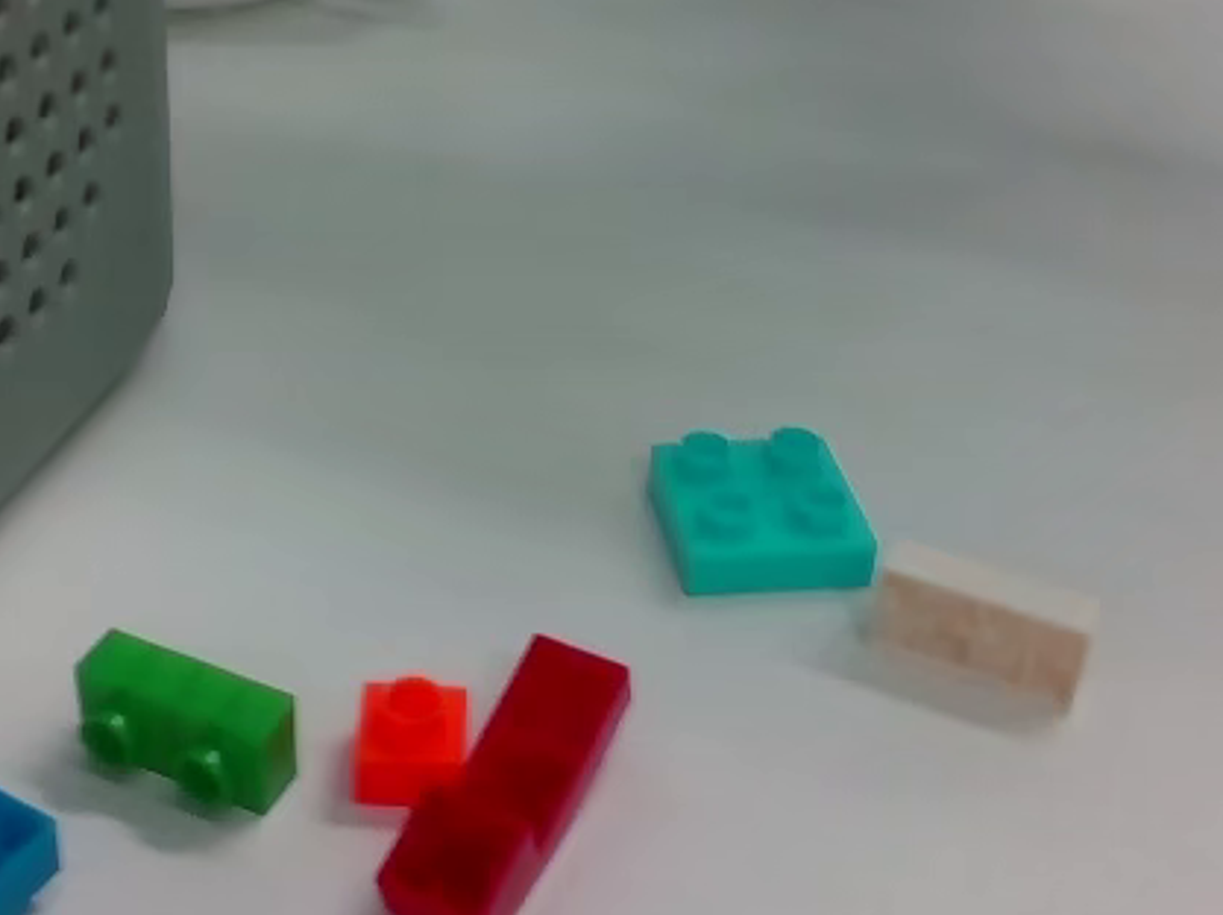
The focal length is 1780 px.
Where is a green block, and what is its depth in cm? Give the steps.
Location: (171, 717)
Edges: (76, 686), (294, 767)
Apparent size = sqrt((294 - 76)^2 + (767 - 686)^2) = 233 px
Real size: about 3.3 cm
Distance from the camera = focal length * real size / apparent size = 1780 * 3.3 / 233 = 25.2 cm
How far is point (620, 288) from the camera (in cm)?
38.2
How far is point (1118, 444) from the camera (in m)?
0.336
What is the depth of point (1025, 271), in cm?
39.0
